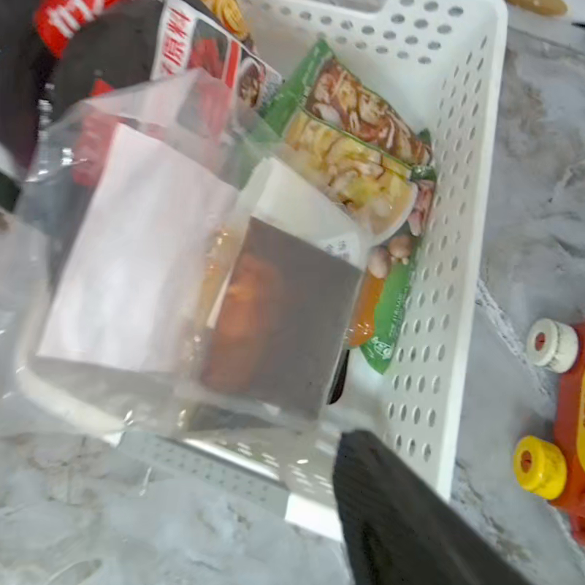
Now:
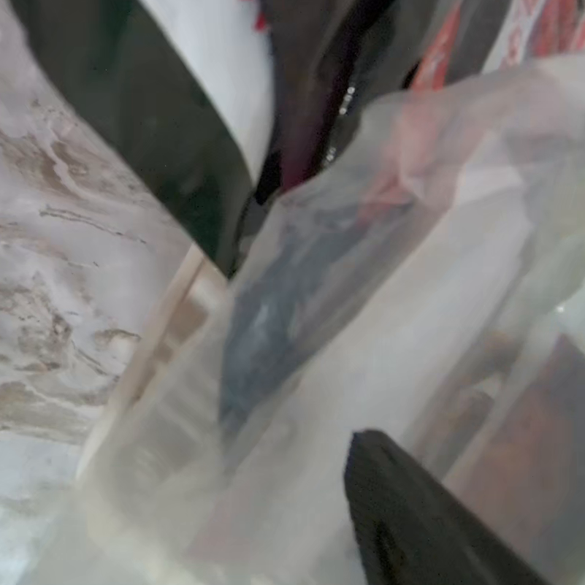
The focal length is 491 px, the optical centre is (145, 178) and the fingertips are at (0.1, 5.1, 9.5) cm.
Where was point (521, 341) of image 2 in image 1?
[228, 227]
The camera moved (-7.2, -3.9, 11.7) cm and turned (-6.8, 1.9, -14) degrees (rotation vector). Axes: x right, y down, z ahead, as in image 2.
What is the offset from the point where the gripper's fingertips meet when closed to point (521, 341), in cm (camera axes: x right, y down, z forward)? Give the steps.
Match in image 1: (228, 227)
Lens distortion: small
Without the rotation = (228, 227) rotated by (6.8, -1.9, 14) degrees = (204, 185)
Disparity in x = 204 - 521 = -317 px
Pixels from centre = 204 - 145 = 59 px
Depth = (focal length * move right - pixels from centre * move ahead) / disparity = (491 * (-7.2) - 59 * 11.7) / (-317) = (-3535.2 - 690.3) / (-317) = -4225.5 / (-317) = 13.3 cm
Right of the camera ≈ 10.2 cm
Down from the camera ≈ 4.1 cm
Offset = (right, down, depth) - fingertips = (10.2, 4.1, 13.3) - (0.1, 5.1, 9.5) = (10.1, -1.0, 3.8) cm
Between the fingers? no
